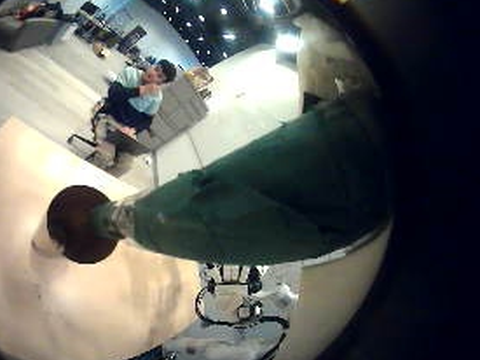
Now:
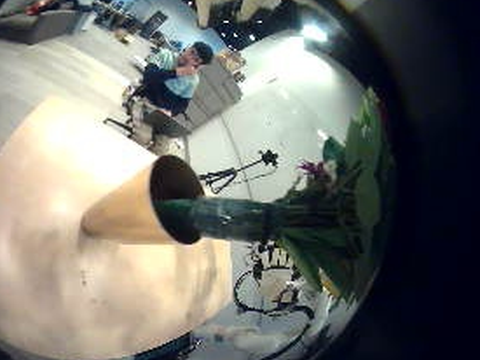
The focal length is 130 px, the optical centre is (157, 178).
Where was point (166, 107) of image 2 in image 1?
[130, 124]
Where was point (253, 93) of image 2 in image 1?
[220, 109]
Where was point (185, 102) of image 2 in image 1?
[149, 119]
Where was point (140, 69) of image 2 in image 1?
[110, 84]
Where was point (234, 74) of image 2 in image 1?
[201, 91]
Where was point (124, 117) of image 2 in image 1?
[90, 134]
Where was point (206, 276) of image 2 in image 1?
[170, 291]
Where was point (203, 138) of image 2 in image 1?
[170, 154]
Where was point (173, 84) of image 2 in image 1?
[137, 102]
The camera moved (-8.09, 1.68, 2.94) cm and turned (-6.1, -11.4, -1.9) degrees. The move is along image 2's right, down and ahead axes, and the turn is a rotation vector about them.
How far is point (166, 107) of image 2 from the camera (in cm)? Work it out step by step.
Match in image 1: (130, 124)
Lens distortion: too large to triangulate
Depth ≈ 112.6 cm
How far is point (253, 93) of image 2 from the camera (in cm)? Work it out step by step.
Match in image 1: (220, 109)
Lens distortion: too large to triangulate
Depth ≈ 157.9 cm
